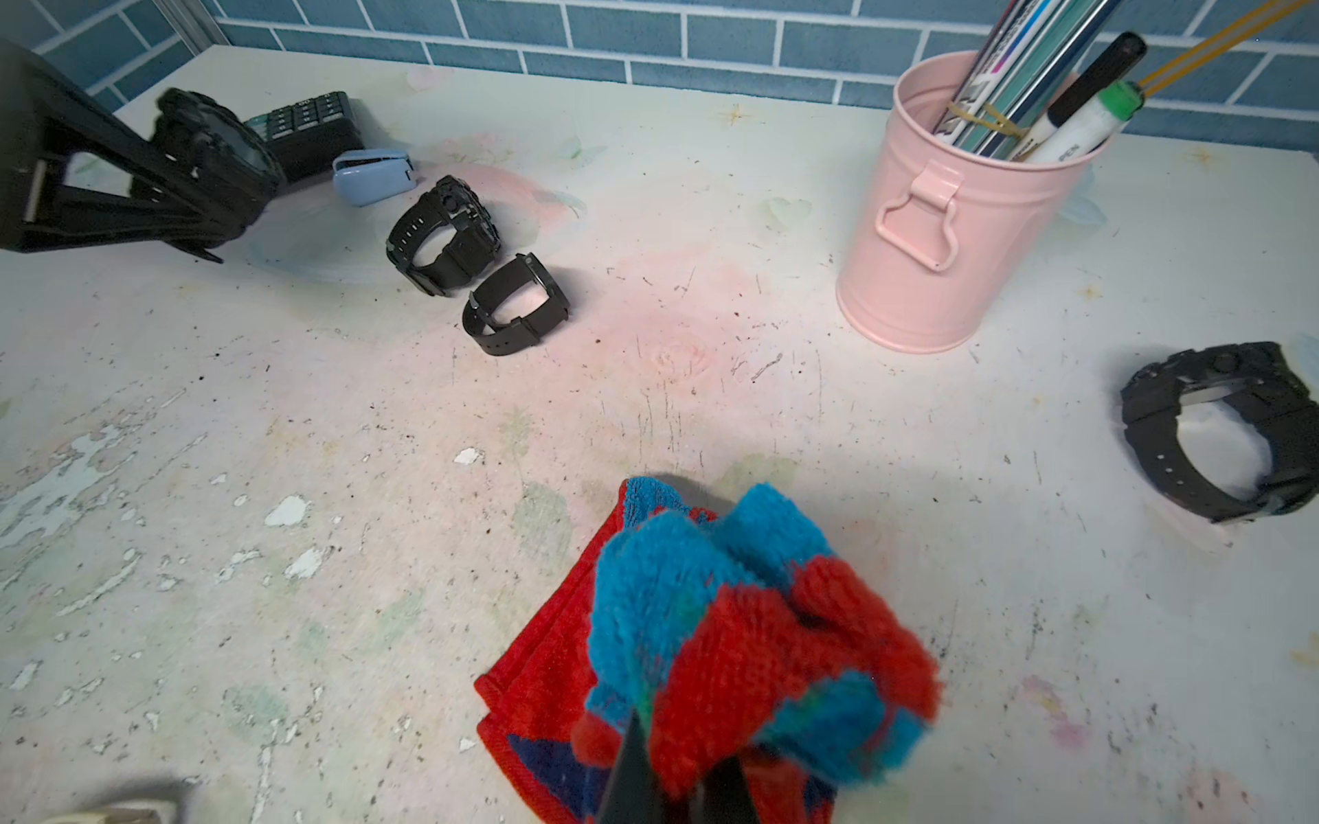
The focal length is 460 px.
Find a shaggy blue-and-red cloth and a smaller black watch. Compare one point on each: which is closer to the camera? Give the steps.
Shaggy blue-and-red cloth: pixel (716, 639), depth ≈ 7.8 cm
Smaller black watch: pixel (451, 204), depth ≈ 31.6 cm
Compare the depths: 7.8 < 31.6
Closer to the camera: shaggy blue-and-red cloth
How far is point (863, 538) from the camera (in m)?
0.241
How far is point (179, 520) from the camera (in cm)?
26.2
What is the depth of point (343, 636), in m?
0.228
